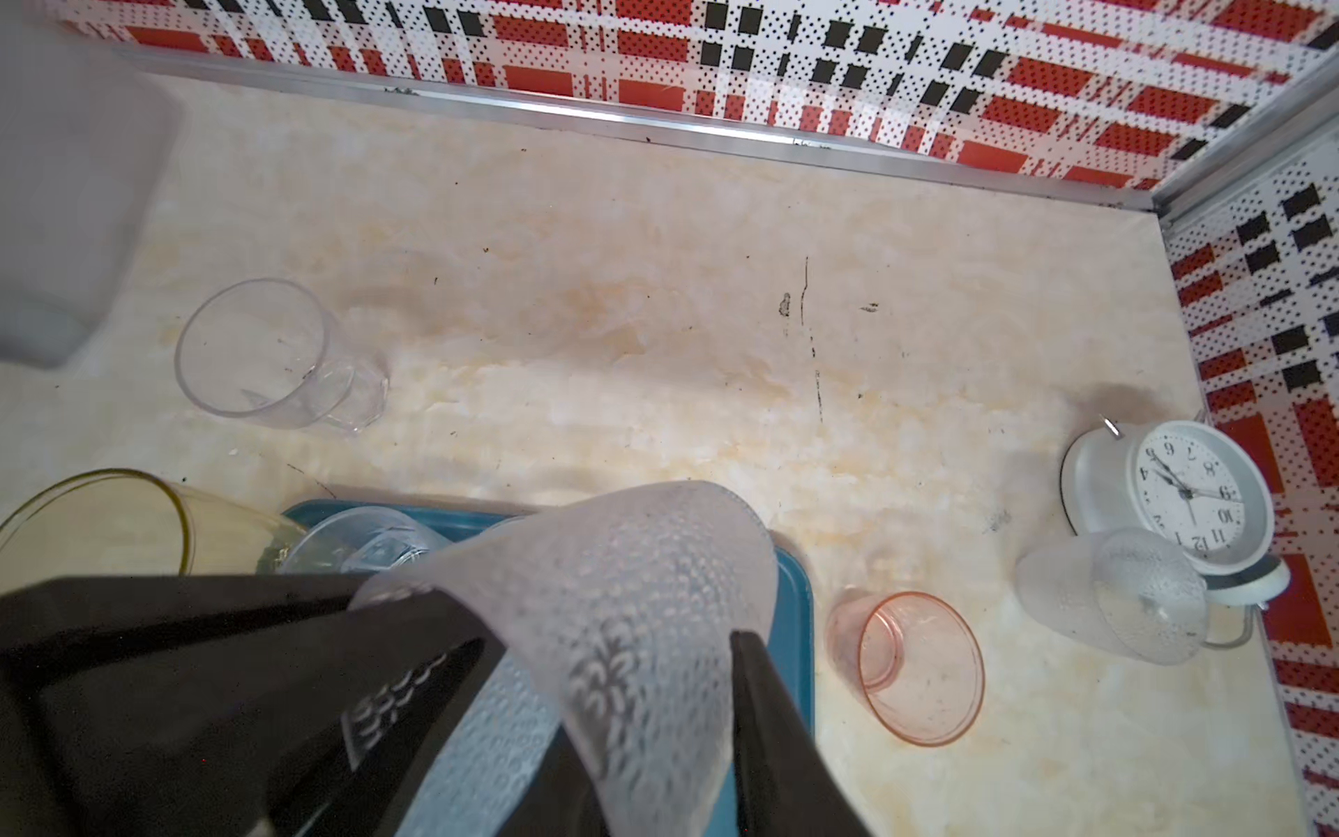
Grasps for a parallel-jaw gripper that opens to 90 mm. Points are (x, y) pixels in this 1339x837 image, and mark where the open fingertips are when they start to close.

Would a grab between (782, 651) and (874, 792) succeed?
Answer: No

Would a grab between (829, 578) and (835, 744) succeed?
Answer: No

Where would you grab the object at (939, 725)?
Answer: [[886, 746], [906, 579]]

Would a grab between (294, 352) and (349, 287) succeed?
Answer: Yes

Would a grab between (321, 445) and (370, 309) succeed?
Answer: No

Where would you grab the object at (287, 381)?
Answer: [[296, 442], [345, 306]]

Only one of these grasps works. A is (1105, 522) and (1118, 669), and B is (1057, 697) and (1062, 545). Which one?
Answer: A

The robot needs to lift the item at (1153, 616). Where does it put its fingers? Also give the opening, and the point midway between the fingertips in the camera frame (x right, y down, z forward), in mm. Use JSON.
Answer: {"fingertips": [[1085, 518], [1119, 672]], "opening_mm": 90, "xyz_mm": [284, 111, 310]}

